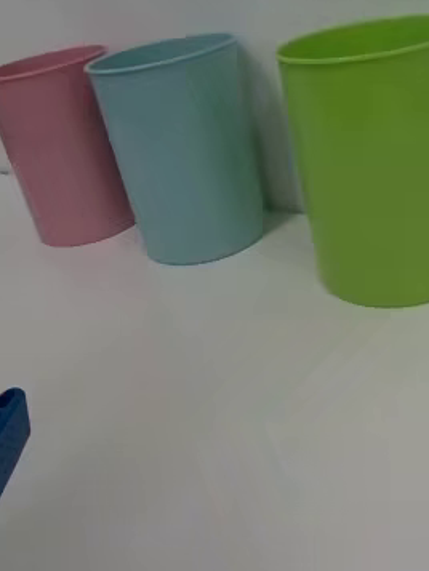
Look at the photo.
depth of the spot at pixel 60,48
Give it in cm.
Answer:
About 83.4 cm.
The spot at pixel 124,504 is how far from the camera (cm)?
Answer:
Estimated at 43.2 cm.
Distance of the spot at pixel 151,355 from the lens (cm)?
Answer:
Looks like 56.1 cm.
